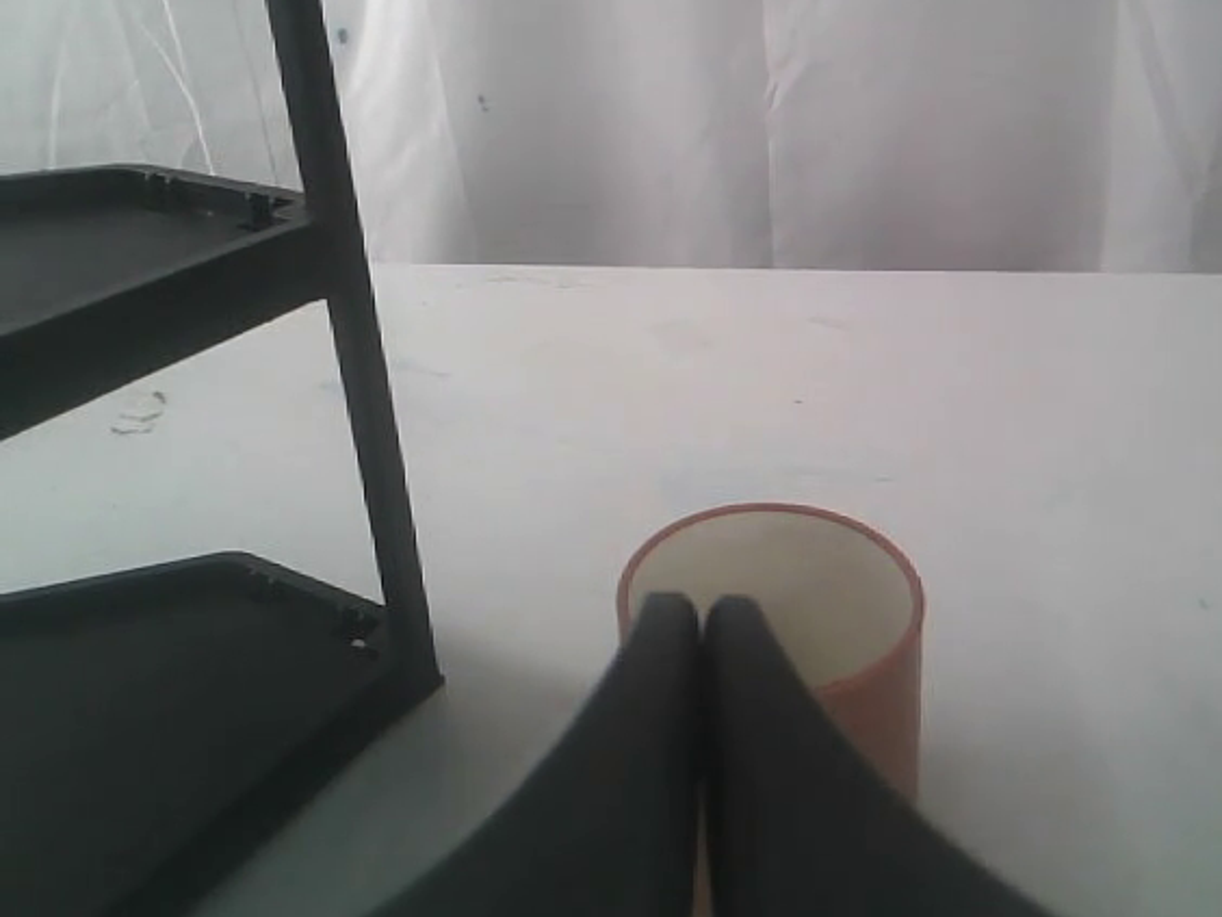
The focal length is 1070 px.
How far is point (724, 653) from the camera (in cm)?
10.1
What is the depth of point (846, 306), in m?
0.736
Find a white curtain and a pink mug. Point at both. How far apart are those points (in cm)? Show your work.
White curtain: at (824, 94), depth: about 76.7 cm
Pink mug: at (835, 612), depth: about 32.6 cm
Offset across the image: about 28.7 cm
Depth offset = 76.7 - 32.6 = 44.1 cm
Straight-line distance = sqrt(offset across the image^2 + depth offset^2) = sqrt(28.7^2 + 44.1^2) = 52.6 cm
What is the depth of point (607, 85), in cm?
78.7
